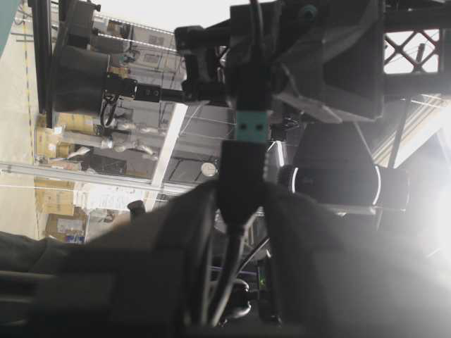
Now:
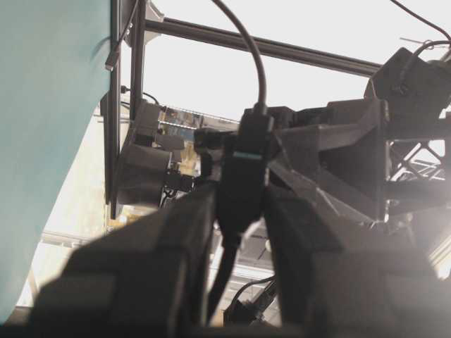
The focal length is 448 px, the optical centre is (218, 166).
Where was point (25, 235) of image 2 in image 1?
out of view
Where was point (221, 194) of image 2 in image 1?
on the gripper
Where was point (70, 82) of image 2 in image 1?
out of view
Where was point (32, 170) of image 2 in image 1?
out of view
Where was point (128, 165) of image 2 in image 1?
[62, 67]
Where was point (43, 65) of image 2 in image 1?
out of view
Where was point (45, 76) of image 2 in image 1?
out of view
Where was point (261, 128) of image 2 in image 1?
moved
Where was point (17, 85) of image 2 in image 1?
out of view
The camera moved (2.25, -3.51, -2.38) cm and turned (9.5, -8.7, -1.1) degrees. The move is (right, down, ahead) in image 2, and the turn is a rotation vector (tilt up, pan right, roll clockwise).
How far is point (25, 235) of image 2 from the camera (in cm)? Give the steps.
Same point in image 1: out of view, so can't triangulate
Estimated depth ≈ 41.1 cm
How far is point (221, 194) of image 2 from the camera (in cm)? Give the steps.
Same point in image 1: it moves with the camera, so can't triangulate
Estimated depth ≈ 15.7 cm
